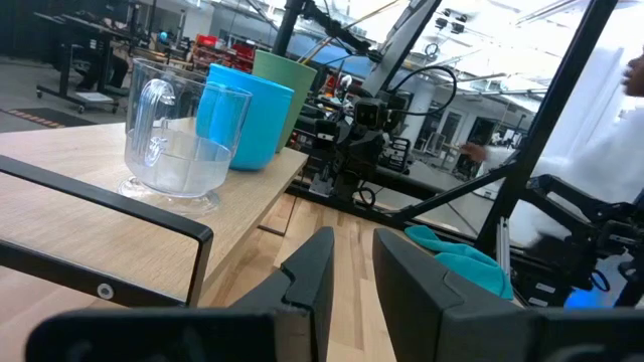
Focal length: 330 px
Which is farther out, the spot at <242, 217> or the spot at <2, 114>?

The spot at <2, 114>

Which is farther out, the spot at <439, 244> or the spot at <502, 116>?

The spot at <502, 116>

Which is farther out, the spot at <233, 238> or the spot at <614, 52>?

The spot at <614, 52>

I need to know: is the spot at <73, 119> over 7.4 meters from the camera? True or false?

False

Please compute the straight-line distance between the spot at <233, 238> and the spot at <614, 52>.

4.51 meters

